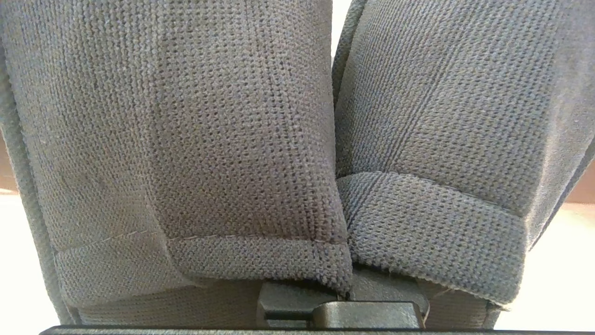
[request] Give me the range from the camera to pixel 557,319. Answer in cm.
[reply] 70.4
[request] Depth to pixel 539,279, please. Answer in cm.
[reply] 77.1
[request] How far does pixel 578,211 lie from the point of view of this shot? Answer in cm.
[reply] 92.2
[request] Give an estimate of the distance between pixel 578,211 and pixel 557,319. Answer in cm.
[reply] 40.4
